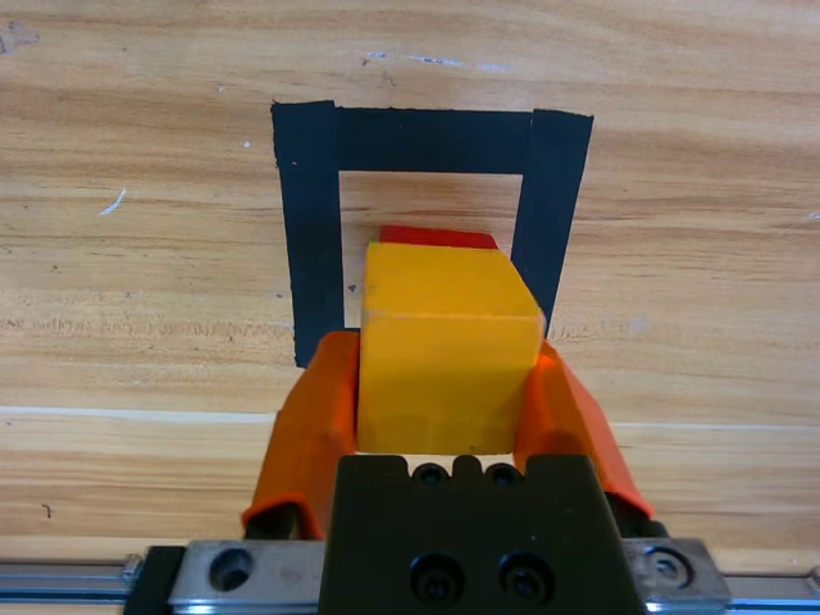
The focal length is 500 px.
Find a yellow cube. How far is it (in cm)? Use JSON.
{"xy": [451, 319], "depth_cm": 11.2}
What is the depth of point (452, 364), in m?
0.117
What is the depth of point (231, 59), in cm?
15.1
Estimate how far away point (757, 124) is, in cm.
16.1
